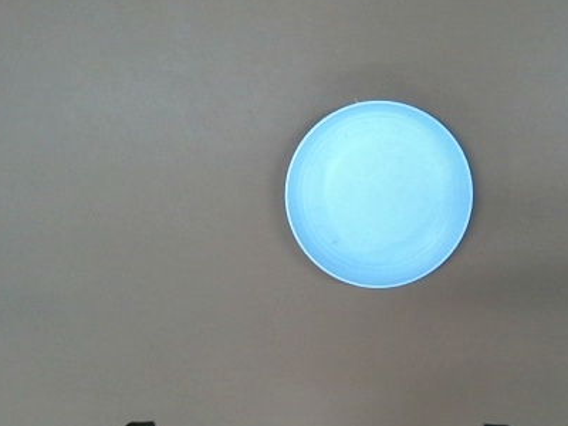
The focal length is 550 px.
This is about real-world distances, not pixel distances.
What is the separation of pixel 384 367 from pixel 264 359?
0.141 m

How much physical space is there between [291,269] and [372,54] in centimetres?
25.0

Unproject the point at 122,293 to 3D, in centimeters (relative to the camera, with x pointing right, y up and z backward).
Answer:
(-18.5, -9.4, -66.2)

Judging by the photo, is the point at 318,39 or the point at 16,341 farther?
the point at 16,341

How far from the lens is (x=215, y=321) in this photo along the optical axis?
65.1cm

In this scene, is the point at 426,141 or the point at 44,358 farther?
the point at 44,358

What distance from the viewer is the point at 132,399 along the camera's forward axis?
0.679 m

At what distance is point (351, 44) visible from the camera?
0.587 m

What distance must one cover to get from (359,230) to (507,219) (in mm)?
165

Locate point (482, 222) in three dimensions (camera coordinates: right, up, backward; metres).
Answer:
(0.220, -0.010, -0.590)

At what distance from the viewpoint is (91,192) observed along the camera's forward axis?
65.1 cm

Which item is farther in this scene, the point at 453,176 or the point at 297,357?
the point at 297,357

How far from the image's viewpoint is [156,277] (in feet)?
2.145

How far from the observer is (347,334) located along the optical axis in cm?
63.0

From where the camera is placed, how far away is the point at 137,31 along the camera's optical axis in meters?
0.619

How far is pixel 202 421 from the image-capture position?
671 millimetres

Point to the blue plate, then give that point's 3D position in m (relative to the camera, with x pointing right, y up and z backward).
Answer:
[379, 195], at (0.106, 0.019, -0.599)

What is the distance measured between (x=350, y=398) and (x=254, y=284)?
0.582ft
